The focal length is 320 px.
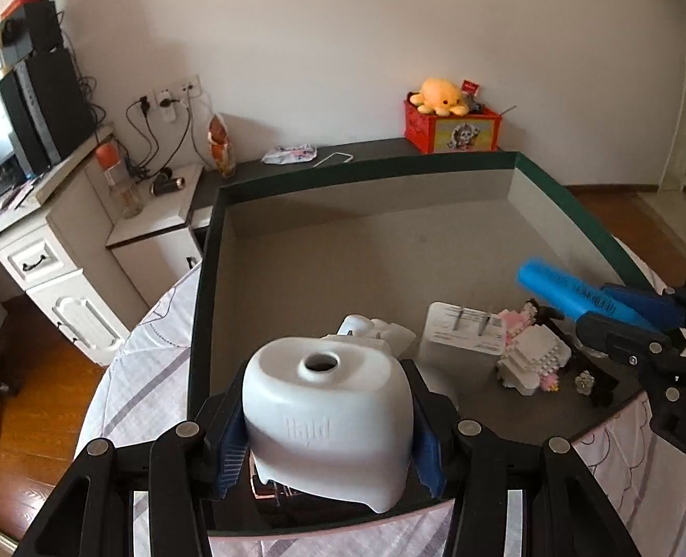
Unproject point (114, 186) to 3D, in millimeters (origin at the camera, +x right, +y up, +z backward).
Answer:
(-686, 286, -756)

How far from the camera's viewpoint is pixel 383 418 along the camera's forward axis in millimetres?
77

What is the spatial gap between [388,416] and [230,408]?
45 mm

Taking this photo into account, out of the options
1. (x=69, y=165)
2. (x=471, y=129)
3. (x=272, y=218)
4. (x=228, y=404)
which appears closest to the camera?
(x=228, y=404)

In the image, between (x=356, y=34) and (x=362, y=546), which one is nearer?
(x=362, y=546)

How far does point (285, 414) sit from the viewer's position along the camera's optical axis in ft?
0.259

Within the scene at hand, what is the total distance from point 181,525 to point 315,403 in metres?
0.046

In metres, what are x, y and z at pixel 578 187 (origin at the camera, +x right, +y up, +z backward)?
(1.508, 0.581, -1.557)

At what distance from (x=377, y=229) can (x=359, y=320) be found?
0.134 m

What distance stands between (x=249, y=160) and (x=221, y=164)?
141 millimetres

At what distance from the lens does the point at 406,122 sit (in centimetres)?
111.2

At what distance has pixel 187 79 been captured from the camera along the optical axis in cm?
83.0

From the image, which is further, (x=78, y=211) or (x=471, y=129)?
(x=471, y=129)

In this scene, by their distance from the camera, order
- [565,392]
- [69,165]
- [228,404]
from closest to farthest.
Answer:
[228,404], [565,392], [69,165]

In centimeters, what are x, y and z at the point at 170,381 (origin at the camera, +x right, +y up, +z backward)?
(-11.1, -6.7, -17.7)

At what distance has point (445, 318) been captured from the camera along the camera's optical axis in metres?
0.141

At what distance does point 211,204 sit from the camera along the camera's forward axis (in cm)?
91.1

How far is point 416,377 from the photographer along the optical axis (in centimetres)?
10.2

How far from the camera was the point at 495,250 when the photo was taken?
0.790 feet

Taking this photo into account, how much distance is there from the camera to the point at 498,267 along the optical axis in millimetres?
228

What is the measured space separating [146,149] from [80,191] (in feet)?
1.188

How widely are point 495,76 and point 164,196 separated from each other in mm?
1372

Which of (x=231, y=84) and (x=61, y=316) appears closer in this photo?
(x=61, y=316)
